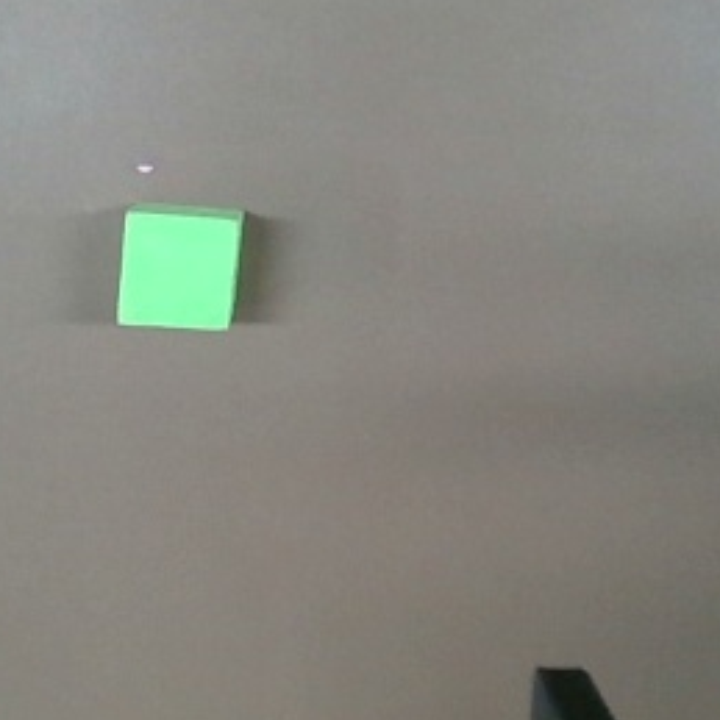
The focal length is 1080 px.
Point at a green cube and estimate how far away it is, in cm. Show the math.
Position in the image: (179, 248)
Endpoints: (175, 326), (185, 207)
Size in pixels = √((185 - 175)² + (326 - 207)²) = 119 px
True size ≈ 6.3 cm
Distance = focal length × true size / size in pixels = 1080 × 6.3 / 119 = 57.2 cm
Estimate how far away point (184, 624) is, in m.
0.67
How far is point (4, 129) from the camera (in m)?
0.61
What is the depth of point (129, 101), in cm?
61.0
